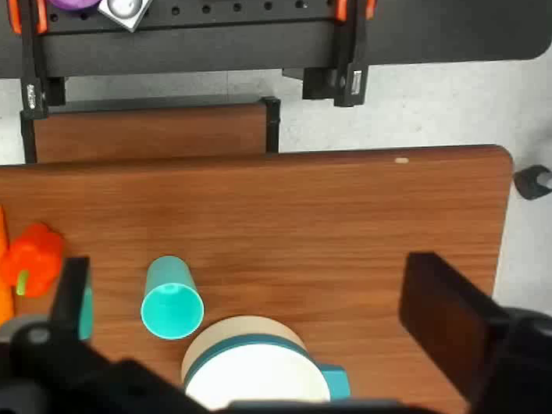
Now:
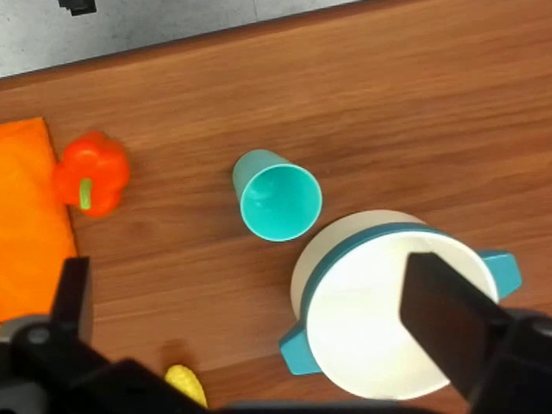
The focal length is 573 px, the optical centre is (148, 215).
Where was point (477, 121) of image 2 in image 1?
[343, 260]
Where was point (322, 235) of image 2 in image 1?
[212, 329]
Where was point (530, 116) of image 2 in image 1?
[384, 262]
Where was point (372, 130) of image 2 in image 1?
[261, 254]
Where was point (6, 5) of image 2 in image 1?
hidden
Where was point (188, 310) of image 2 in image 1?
hidden
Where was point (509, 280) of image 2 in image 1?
[340, 390]
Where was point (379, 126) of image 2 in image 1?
[267, 252]
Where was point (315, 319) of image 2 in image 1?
hidden
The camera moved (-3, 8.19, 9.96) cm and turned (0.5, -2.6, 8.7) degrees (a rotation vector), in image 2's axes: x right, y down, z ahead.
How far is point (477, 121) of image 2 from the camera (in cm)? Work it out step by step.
In image 1: (343, 260)
Lens distortion: small
Corrected for the turn = (343, 260) rotated by (-0.5, 2.6, -8.7) degrees = (378, 233)
Shift in y = 233 − 121 = 112 px
Pixels from centre = 233 − 215 = 18 px
Depth = (focal length × move down − pixels from centre × move ahead) ÷ shift = (573 × 8.19 − 18 × 9.96) ÷ 112 = (4692.87 − 179.28) ÷ 112 = 4513.59 ÷ 112 = 40.3 cm
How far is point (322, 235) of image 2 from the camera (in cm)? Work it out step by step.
In image 1: (212, 329)
Lens distortion: small
Corrected for the turn = (212, 329) rotated by (-0.5, 2.6, -8.7) degrees = (256, 322)
Shift in y = 322 − 235 = 87 px
Pixels from centre = 322 − 215 = 107 px
Depth = (focal length × move down − pixels from centre × move ahead) ÷ shift = (573 × 8.19 − 107 × 9.96) ÷ 87 = (4692.87 − 1065.72) ÷ 87 = 3627.15 ÷ 87 = 41.7 cm
